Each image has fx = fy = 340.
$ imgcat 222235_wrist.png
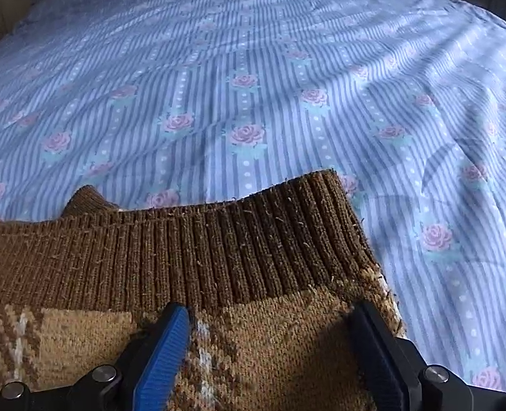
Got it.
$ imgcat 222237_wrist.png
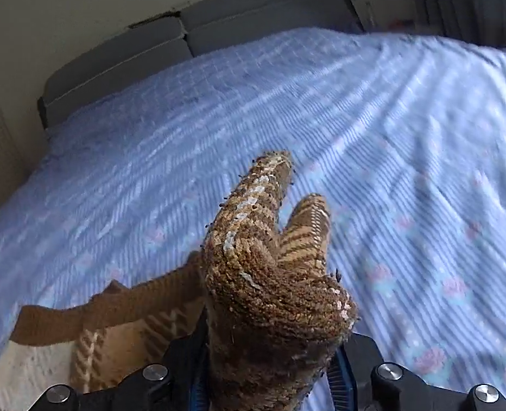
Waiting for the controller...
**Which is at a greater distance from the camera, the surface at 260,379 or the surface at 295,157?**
the surface at 295,157

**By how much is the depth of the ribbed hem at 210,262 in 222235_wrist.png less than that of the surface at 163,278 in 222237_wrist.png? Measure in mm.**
171 millimetres

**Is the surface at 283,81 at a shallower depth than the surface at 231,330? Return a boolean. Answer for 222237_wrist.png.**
false

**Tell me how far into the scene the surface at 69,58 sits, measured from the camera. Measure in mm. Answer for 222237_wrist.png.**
about 1730 millimetres

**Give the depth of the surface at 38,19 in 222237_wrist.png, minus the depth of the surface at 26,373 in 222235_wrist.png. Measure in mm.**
1470 millimetres

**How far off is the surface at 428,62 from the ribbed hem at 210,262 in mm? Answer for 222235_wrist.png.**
about 335 millimetres

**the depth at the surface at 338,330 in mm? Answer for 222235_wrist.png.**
about 106 millimetres

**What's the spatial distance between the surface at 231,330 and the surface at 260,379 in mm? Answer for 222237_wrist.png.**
about 15 millimetres

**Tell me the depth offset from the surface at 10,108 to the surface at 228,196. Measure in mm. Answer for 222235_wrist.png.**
about -126 millimetres

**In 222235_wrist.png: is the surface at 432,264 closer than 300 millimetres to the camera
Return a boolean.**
true

